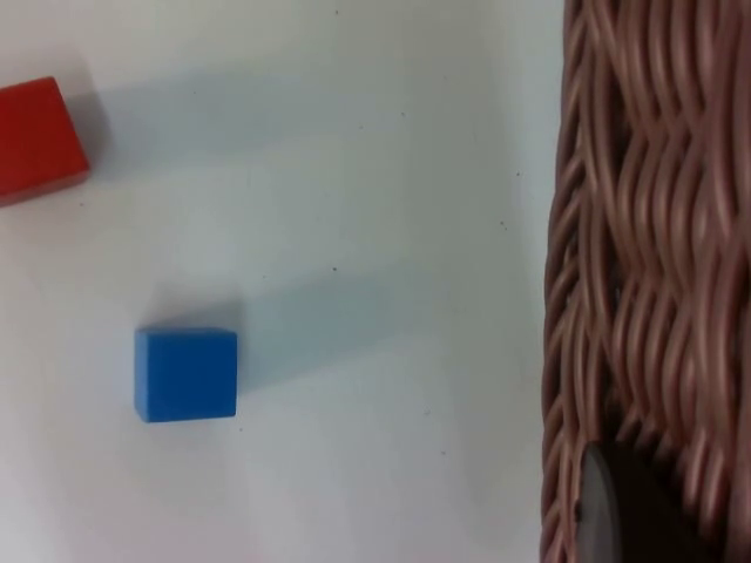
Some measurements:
Operator: In the camera image, which way does the gripper travel when it goes straight from the red block at <42, 158> over to the small blue cube at <185, 366>: right or left?
Robot: right
Operator: Which of the small blue cube at <185, 366> or the red block at <42, 158> survives longer if the picture is cropped downward from its top?
Robot: the small blue cube
Operator: If you average the pixel positions of the red block at <42, 158> and the small blue cube at <185, 366>, is the result to the right or left of the small blue cube at <185, 366>?
Robot: left
